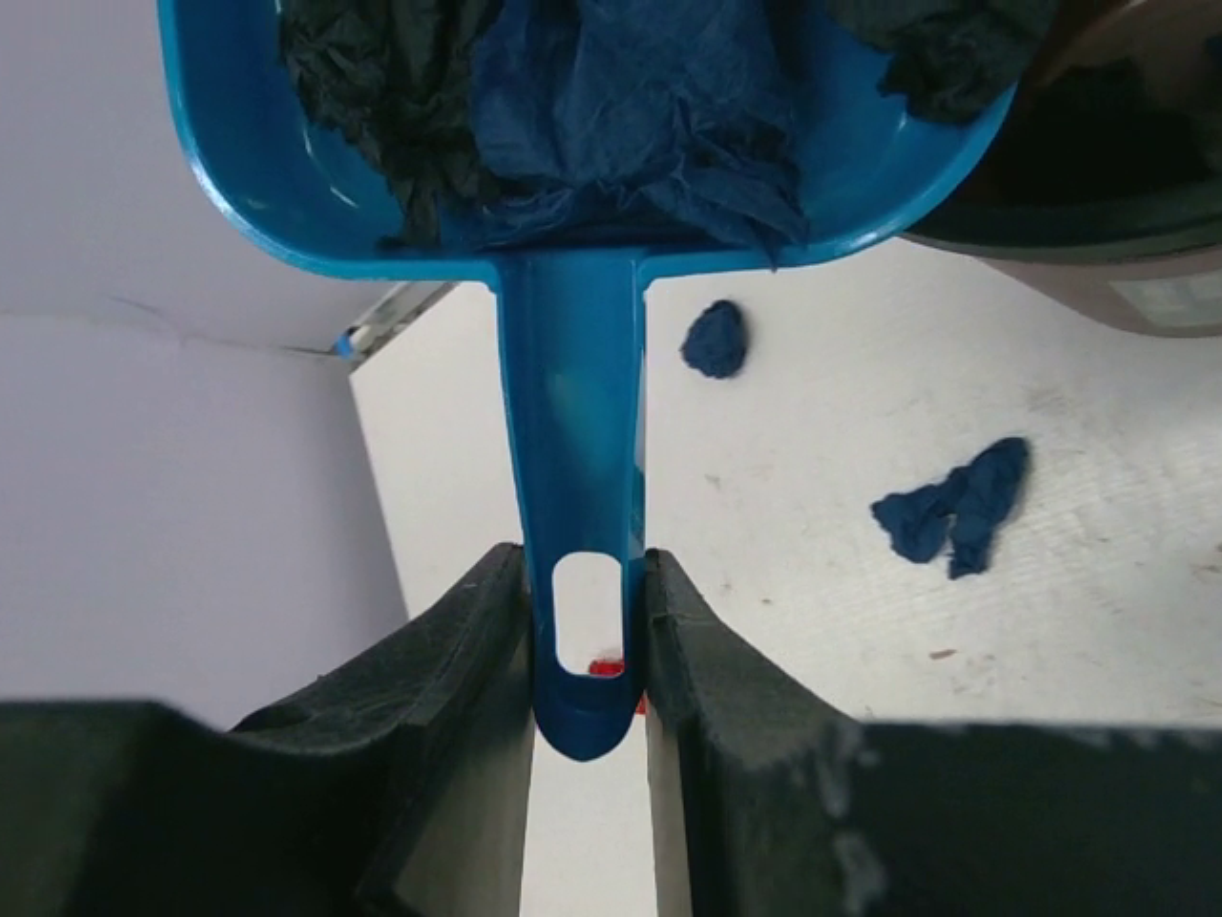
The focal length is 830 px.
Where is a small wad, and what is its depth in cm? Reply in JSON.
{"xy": [715, 339], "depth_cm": 47.5}
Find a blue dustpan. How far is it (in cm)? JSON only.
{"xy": [575, 384], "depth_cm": 11.8}
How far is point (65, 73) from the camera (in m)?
0.401
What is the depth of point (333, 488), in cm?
70.7
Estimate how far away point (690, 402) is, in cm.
49.9
